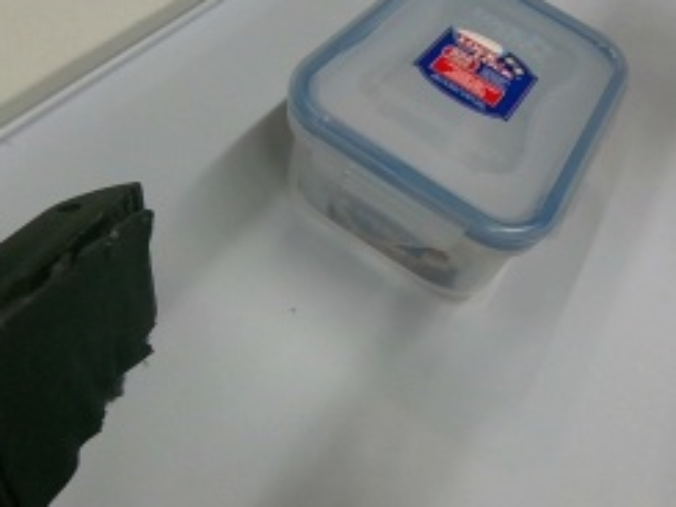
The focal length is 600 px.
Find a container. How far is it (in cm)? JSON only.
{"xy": [459, 119], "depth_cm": 18.9}
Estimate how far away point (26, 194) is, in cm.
19.4
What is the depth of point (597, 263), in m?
0.24
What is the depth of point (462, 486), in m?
0.17
